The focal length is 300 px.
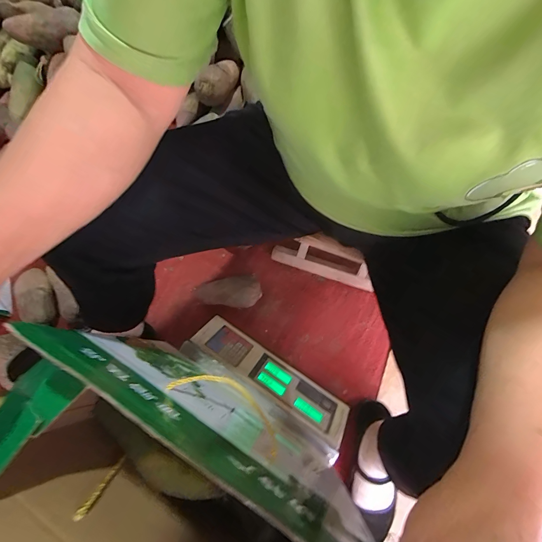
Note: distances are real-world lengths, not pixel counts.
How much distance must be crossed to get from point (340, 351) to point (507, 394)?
0.47 m

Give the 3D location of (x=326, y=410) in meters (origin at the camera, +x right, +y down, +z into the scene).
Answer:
(0.108, 0.271, 0.583)

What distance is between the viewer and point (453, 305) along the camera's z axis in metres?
0.42

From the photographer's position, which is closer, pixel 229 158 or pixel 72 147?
pixel 72 147

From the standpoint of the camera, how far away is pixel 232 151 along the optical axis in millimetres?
349

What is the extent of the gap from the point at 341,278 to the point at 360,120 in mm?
493

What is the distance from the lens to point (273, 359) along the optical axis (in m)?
0.63

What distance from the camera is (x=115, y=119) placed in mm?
241

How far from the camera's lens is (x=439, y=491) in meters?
0.17

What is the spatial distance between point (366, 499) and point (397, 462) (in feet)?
0.64

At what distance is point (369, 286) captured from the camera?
669 millimetres

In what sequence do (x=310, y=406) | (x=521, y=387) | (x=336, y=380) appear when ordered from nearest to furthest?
(x=521, y=387) < (x=310, y=406) < (x=336, y=380)

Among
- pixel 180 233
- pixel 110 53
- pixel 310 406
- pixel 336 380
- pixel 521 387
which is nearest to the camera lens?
pixel 521 387

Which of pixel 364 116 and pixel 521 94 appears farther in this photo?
pixel 364 116

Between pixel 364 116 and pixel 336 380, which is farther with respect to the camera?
pixel 336 380

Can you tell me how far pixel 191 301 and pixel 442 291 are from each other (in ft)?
1.63

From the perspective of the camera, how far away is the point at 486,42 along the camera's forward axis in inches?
5.92

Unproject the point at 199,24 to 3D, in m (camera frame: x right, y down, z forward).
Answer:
(-0.053, -0.181, 0.221)

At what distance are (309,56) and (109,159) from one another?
17.0 centimetres

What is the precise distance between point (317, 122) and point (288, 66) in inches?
1.78

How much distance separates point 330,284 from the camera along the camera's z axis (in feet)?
2.27

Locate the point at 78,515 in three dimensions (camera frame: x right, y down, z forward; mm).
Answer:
(-184, 233, 287)

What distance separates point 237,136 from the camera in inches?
13.62
